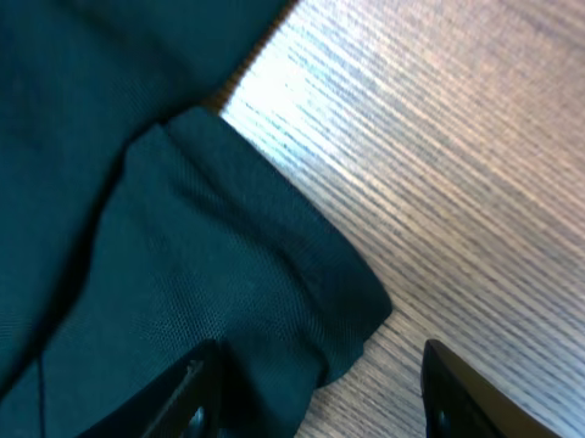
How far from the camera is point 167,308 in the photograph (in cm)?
11.5

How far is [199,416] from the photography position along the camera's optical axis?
8.2 cm

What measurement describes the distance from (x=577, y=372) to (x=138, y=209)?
0.446 ft

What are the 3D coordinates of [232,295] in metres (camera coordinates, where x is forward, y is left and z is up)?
(0.109, 0.016, -0.021)

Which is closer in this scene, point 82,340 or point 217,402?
point 217,402

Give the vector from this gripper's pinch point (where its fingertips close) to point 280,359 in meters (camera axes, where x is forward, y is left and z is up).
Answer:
(0.011, 0.010, -0.003)

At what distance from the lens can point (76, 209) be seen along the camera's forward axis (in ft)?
0.393

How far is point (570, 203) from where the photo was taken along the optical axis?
107 millimetres

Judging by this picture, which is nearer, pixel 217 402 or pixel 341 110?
pixel 217 402

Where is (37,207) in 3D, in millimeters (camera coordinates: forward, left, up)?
(121, 74, 3)

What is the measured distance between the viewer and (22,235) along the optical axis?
122 mm

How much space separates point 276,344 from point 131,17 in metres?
0.105

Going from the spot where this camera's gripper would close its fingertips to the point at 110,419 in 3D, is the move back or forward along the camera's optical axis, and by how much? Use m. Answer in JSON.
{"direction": "back", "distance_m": 0.033}

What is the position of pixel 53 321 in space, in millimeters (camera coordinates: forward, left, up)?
(124, 72, -31)

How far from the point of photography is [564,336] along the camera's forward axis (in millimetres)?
107

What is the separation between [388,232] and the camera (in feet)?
0.374

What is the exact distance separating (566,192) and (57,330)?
157mm

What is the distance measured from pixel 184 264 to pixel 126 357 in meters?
0.034

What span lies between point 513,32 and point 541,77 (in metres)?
0.015

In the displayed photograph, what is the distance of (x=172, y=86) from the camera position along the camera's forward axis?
0.118 metres

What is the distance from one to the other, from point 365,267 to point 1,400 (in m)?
0.117

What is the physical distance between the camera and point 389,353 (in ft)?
0.374

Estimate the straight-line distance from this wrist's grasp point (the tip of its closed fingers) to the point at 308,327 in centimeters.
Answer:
1.1

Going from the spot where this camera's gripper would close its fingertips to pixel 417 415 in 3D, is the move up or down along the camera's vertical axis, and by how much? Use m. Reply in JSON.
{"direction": "down", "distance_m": 0.024}
